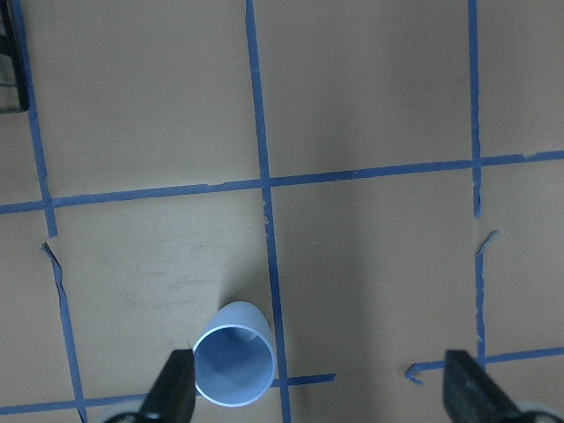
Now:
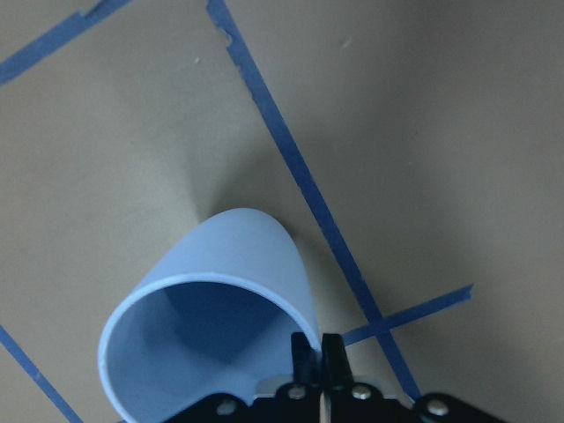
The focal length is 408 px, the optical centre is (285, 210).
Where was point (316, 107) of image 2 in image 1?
[293, 264]
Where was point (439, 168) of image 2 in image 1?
[337, 311]
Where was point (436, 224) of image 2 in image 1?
[328, 337]
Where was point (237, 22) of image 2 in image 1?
[274, 216]
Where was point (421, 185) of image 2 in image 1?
[327, 316]
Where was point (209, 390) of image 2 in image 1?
[212, 376]
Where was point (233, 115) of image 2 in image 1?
[255, 253]
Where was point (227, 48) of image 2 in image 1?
[265, 225]
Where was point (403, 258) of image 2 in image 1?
[307, 349]
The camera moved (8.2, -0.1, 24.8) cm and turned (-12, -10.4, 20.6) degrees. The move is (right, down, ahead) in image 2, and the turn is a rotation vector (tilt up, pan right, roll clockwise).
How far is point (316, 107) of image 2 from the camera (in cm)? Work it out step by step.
Match in image 1: (293, 264)
Lens distortion: small
Without the rotation = (293, 264) rotated by (12, 10.4, -20.6) degrees = (370, 160)
Parallax in x = 370 - 316 = 54 px
Pixels from centre = 370 - 285 = 85 px
Depth = (focal length * move right - pixels from centre * move ahead) / parallax = (408 * 8.2 - 85 * 24.8) / 54 = (3345.6 - 2108) / 54 = 1237.6 / 54 = 22.9 cm
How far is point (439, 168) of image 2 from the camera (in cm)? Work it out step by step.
Match in image 1: (337, 311)
Lens distortion: small
Without the rotation = (337, 311) rotated by (12, 10.4, -20.6) degrees = (430, 189)
Parallax in y = 189 - 168 = 21 px
Pixels from centre = 189 - 210 = -21 px
Depth = (focal length * move down - pixels from centre * move ahead) / parallax = (408 * (-0.1) - (-21) * 24.8) / 21 = (-40.8 - (-520.8)) / 21 = 480 / 21 = 22.9 cm
